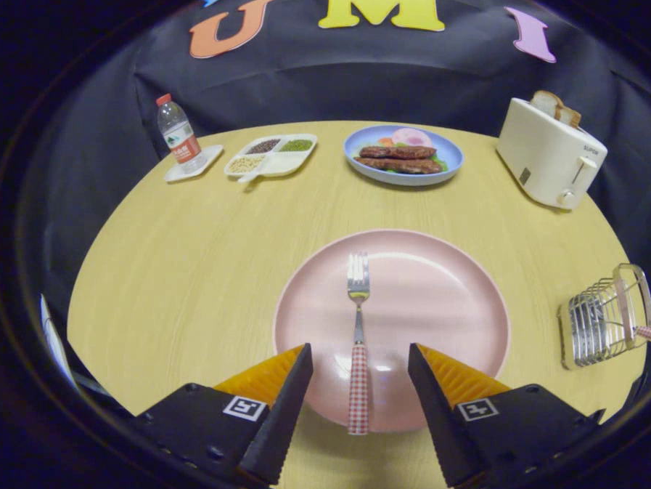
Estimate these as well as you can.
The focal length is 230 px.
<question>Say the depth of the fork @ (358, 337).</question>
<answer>0.175 metres</answer>
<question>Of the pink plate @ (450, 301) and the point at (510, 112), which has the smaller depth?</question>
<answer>the pink plate @ (450, 301)</answer>
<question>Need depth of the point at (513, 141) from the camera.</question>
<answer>0.292 metres</answer>
